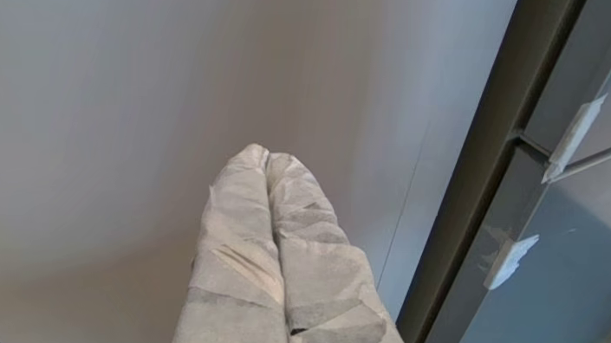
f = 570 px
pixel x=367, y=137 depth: 0.575 meters
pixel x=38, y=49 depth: 0.334 meters
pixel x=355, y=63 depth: 0.498 meters
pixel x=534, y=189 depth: 0.667 meters
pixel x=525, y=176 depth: 0.676 meters
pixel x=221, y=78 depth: 0.428 meters
